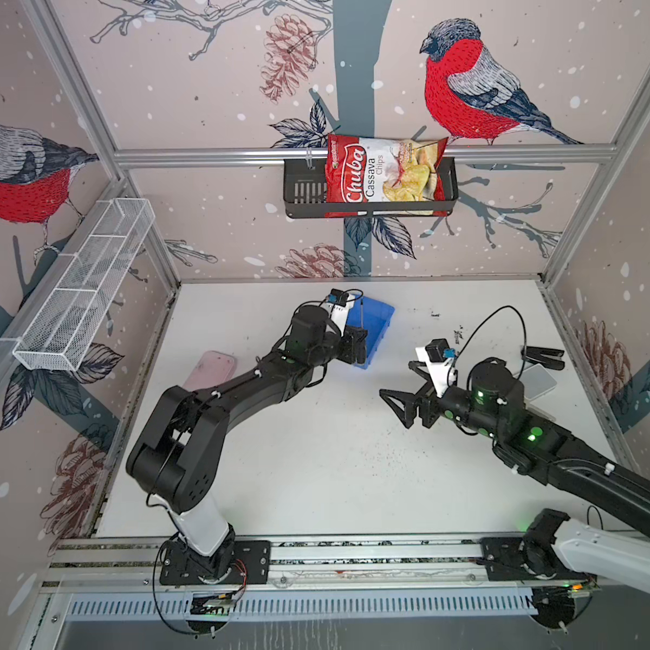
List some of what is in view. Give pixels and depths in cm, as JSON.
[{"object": "black stapler", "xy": [546, 357], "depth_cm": 101.9}]
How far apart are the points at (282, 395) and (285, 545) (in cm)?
35.4
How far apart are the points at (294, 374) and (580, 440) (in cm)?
43.5
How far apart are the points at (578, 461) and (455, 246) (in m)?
0.794
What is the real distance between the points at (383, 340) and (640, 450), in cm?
64.7
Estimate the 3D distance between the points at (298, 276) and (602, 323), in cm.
86.5
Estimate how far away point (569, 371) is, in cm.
102.5
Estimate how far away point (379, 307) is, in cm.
110.5
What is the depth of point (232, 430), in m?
0.550
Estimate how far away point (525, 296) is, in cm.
120.4
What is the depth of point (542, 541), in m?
0.641
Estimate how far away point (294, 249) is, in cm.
120.4
